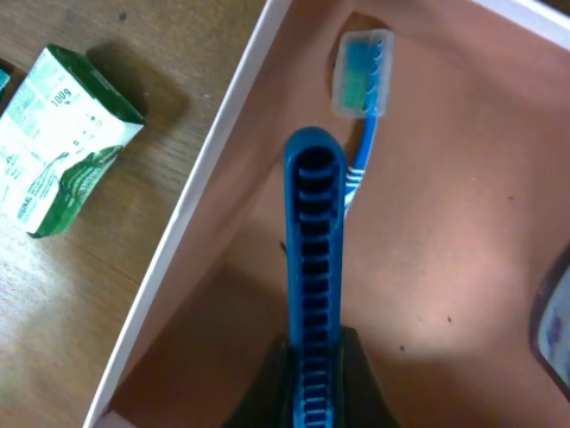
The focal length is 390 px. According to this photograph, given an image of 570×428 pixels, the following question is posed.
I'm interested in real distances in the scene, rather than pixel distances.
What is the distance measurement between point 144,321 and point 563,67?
196 millimetres

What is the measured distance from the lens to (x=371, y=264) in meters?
0.200

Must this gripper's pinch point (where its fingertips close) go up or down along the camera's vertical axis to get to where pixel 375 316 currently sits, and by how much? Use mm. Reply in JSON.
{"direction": "down", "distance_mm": 21}

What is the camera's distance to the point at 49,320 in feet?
0.881

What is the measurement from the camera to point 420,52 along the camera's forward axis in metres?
0.171

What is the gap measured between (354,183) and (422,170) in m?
0.033

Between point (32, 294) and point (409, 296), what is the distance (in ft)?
0.809

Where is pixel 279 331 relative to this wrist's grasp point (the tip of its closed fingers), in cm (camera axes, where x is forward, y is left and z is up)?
(12.8, 0.6, -3.3)

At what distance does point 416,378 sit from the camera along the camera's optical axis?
20.7 cm

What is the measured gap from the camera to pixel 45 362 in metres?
0.279

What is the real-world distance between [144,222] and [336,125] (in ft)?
0.415

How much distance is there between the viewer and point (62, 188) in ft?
0.684

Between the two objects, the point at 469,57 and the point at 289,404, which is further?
the point at 469,57

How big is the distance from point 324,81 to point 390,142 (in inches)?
1.69

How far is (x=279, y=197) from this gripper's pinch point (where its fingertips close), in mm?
118

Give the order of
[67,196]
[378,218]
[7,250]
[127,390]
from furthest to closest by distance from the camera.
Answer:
[7,250], [67,196], [378,218], [127,390]

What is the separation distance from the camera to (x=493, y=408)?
199 millimetres

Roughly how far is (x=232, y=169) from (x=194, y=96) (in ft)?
0.268

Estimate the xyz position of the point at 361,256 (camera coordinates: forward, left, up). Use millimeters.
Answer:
(200, -40, -22)

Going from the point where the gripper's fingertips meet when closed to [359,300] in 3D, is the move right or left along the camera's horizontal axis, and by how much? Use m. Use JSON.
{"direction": "right", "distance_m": 0.037}

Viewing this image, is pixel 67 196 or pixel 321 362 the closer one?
pixel 321 362

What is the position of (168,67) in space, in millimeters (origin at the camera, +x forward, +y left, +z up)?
(206, 62, 78)

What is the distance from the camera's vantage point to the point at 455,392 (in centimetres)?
20.3

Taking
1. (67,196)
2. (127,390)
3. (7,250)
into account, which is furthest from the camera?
(7,250)

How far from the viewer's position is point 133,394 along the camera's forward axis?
6.66 inches

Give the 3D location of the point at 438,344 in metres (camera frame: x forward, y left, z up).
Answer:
(0.200, -0.081, -0.069)

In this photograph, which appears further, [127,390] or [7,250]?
[7,250]
